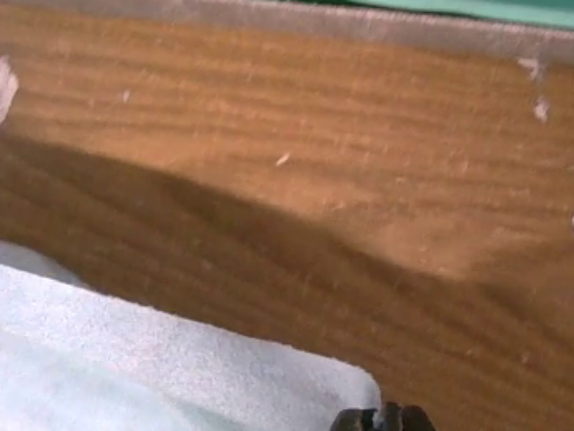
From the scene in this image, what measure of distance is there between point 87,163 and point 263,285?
4.9cm

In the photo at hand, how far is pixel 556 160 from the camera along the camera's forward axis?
4.21 inches

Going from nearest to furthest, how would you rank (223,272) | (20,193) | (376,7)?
(376,7)
(223,272)
(20,193)

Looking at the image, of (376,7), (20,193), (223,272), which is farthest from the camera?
(20,193)

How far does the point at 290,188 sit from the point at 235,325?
0.097ft

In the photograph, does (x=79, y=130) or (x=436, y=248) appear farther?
(x=79, y=130)

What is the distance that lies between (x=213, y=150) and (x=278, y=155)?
0.01 metres

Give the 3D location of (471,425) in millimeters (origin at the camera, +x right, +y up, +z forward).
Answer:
(33, -38, 113)

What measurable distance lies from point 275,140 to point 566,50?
0.06m

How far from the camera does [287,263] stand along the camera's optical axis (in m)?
0.13

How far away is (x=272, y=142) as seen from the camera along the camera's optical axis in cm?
13.0

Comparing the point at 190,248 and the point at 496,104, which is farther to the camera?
the point at 190,248

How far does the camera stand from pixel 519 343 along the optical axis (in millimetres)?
110

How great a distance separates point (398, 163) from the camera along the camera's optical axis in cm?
11.9

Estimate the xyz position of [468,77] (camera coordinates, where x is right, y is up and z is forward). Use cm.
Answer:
(3.2, 2.5, 11.3)

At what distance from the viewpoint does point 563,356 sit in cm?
10.7

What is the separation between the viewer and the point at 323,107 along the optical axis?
0.12 meters

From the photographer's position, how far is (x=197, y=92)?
13.7cm

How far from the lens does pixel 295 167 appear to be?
0.13 metres

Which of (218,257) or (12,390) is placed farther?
(12,390)

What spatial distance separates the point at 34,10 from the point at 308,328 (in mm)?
95

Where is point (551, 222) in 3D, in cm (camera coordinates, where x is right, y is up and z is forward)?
(4.6, -0.1, 10.7)
